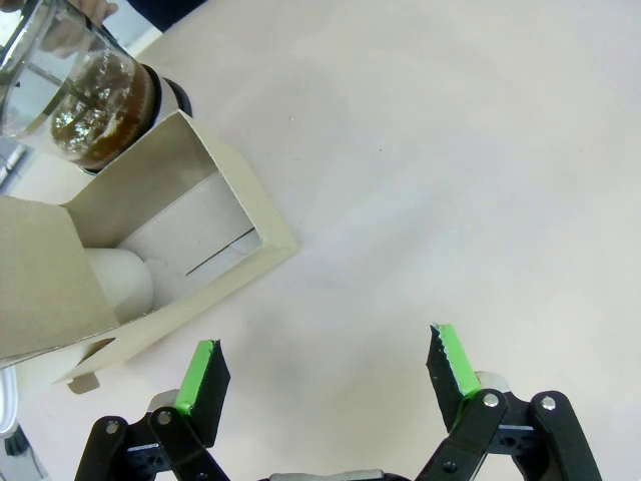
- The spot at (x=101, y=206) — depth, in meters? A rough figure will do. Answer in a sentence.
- In this image, the depth of the spot at (x=101, y=206) is roughly 0.20 m.
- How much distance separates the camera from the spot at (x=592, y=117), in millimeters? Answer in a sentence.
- The spot at (x=592, y=117) has a depth from the camera of 221 mm.
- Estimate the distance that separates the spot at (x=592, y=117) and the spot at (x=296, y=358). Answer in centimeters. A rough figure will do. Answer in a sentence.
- The distance separating the spot at (x=592, y=117) and the spot at (x=296, y=358) is roughly 30 cm.
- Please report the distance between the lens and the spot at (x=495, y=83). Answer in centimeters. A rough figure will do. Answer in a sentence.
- Seen from the camera, the spot at (x=495, y=83) lies at a depth of 23 cm.
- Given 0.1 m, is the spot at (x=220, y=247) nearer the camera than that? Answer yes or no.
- No.
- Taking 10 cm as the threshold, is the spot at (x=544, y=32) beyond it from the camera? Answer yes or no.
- Yes.
